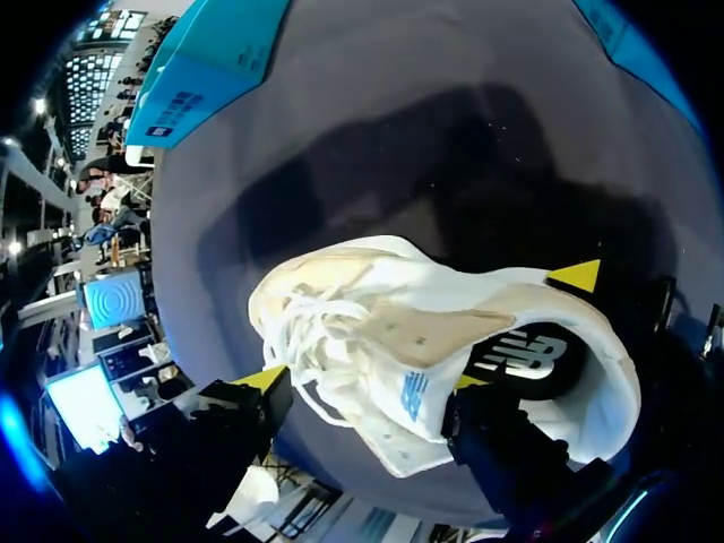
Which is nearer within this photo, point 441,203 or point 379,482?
point 441,203

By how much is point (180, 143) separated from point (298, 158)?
1.326ft

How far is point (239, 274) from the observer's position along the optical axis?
289 mm

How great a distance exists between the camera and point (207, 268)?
0.334 meters

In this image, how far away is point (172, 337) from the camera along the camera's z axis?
0.549m

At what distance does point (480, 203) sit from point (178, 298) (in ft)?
1.965

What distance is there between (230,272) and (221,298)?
5.8cm

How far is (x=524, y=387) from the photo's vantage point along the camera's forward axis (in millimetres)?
117

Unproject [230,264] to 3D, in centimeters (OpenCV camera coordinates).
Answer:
(-17.9, -1.8, 29.6)

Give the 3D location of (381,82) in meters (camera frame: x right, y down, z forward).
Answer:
(0.019, -0.173, 0.159)

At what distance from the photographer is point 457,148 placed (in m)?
0.147

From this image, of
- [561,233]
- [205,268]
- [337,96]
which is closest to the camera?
[561,233]

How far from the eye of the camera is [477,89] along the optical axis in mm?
126

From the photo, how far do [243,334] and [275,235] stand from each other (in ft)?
0.536

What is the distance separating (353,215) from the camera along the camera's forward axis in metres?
0.197

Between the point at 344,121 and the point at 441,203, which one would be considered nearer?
the point at 441,203

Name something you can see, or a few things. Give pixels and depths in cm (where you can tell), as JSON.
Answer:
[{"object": "dark insole", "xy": [531, 359], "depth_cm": 11.6}, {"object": "tongue", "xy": [408, 407]}, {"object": "white laces", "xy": [306, 345]}]

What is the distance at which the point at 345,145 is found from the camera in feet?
0.616
